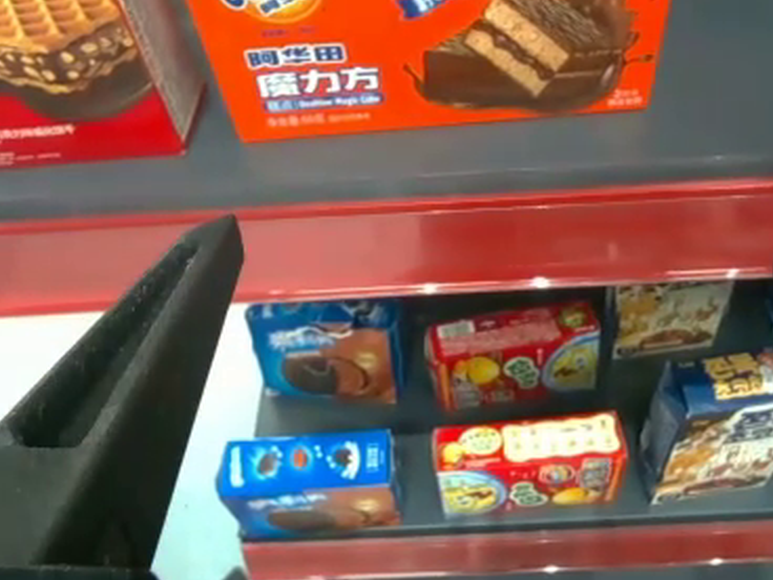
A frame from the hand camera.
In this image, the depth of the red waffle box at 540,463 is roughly 53.5 cm.
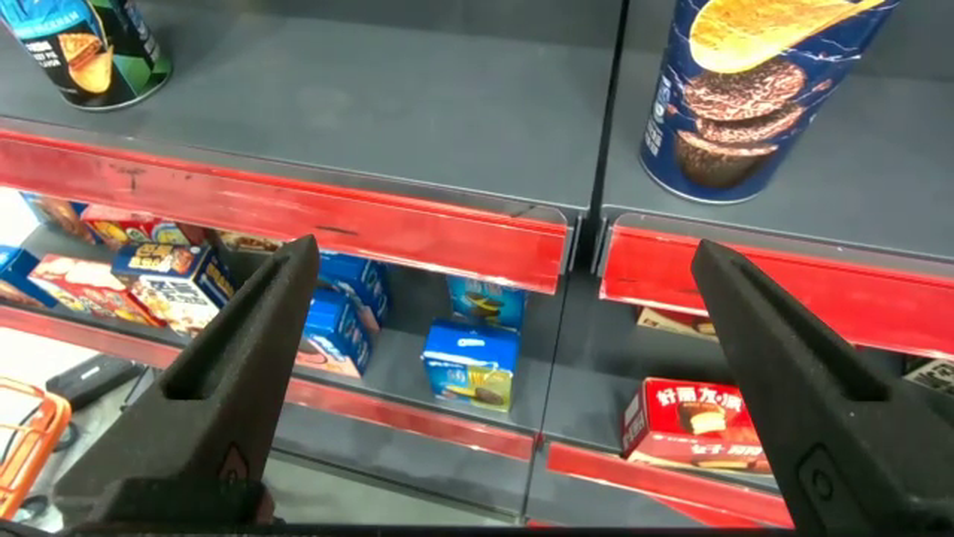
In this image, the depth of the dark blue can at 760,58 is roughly 19.3 cm.
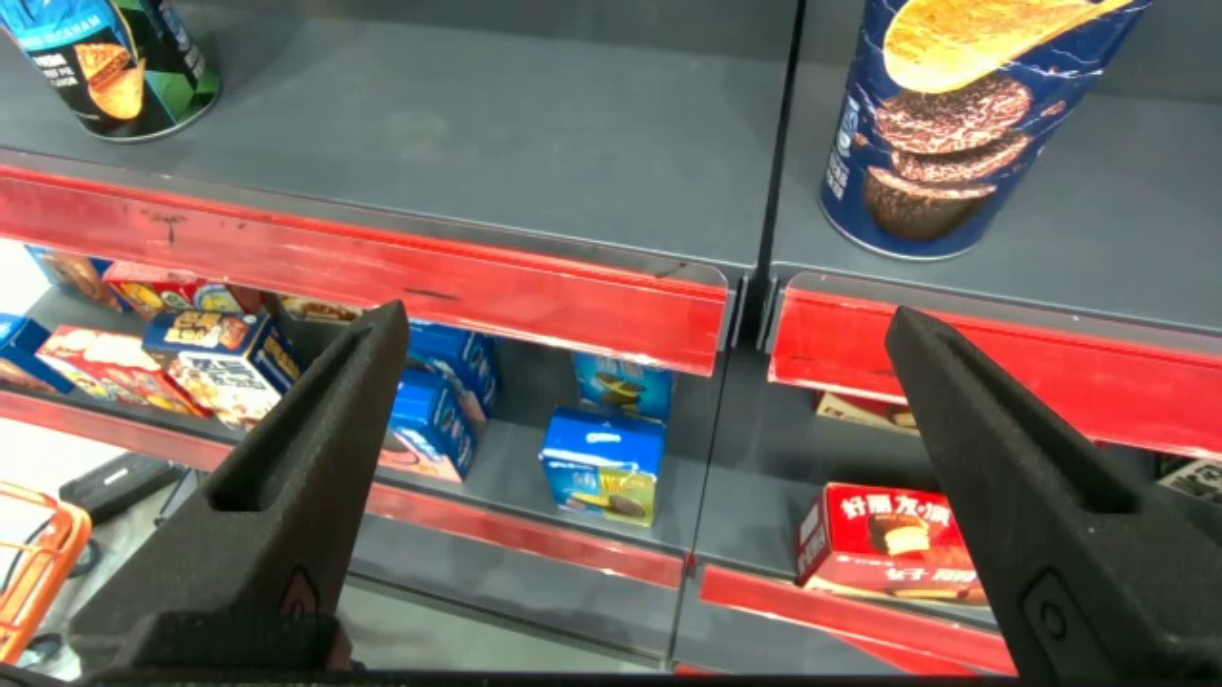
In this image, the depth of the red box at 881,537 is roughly 48.3 cm.
